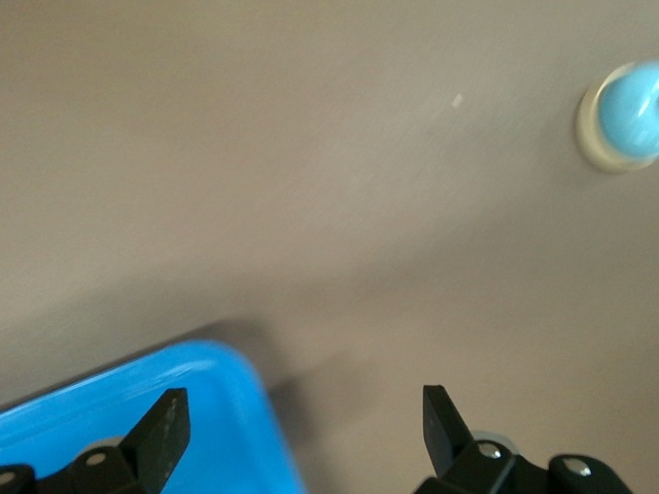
depth of the spot at pixel column 473, row 334
Give it in metres. Digits only.
0.270
Which is closest to the camera between the spot at pixel column 521, row 397 and the spot at pixel column 264, row 464?
spot at pixel column 264, row 464
Checking: how far is the spot at pixel column 539, row 265 from my camera right now? Give it in metres. Digits only.
0.274
Please report the distance between the lens and the spot at pixel column 457, row 351. Give it in metres. Digits only.
0.269
Check whether the distance from the camera to the spot at pixel column 295, row 95 is below 0.2 m. Return a boolean.
false
If I'm looking through this camera, how far away is the spot at pixel column 176, row 208? Give it in metres. Digits only.
0.245
